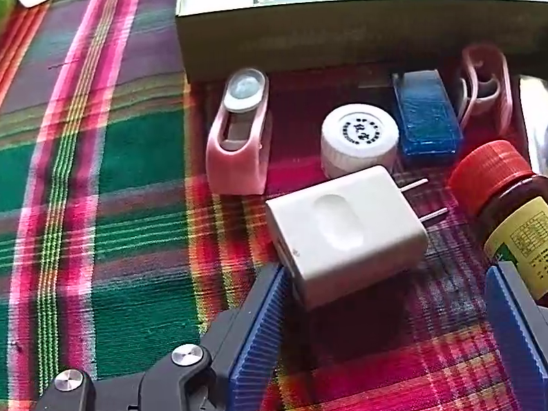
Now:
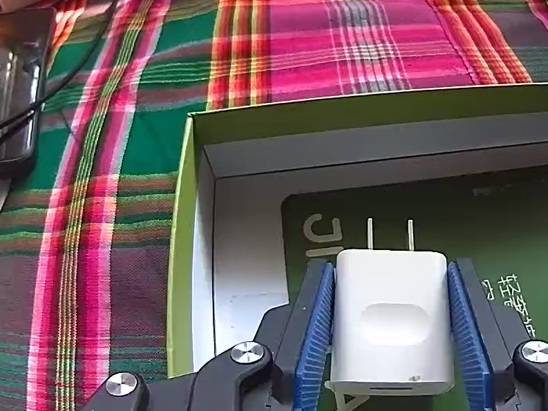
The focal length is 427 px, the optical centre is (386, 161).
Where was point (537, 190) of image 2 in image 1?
out of view
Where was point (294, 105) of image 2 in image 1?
out of view
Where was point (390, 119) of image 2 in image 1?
out of view
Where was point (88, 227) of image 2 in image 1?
out of view
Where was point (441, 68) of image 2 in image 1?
out of view
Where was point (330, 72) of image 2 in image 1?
out of view
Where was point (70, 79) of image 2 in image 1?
out of view
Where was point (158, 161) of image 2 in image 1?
out of view
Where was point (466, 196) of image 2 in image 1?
out of view
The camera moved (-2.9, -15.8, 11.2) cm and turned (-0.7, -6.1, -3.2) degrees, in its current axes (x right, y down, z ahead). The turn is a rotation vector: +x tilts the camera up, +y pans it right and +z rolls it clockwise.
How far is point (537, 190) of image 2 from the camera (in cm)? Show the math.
Match in image 1: out of view, so can't triangulate
Depth ≈ 16.2 cm
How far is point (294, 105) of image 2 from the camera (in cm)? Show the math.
Match in image 1: out of view, so can't triangulate
Depth ≈ 13.6 cm
